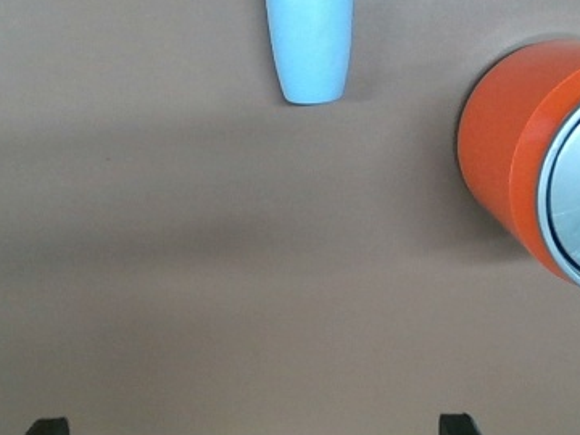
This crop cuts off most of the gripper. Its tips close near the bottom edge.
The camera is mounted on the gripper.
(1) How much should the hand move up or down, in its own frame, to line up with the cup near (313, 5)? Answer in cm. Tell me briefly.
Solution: Go 17.5 centimeters up.
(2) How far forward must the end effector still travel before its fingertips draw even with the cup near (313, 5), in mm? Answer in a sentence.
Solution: The forward distance from the fingertips along the gripper's pointing direction to the cup near (313, 5) is 367 millimeters.
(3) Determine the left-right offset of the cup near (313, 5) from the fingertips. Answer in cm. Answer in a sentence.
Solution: Laterally, the cup near (313, 5) lies away from the gripper tips by 2.7 centimeters right.
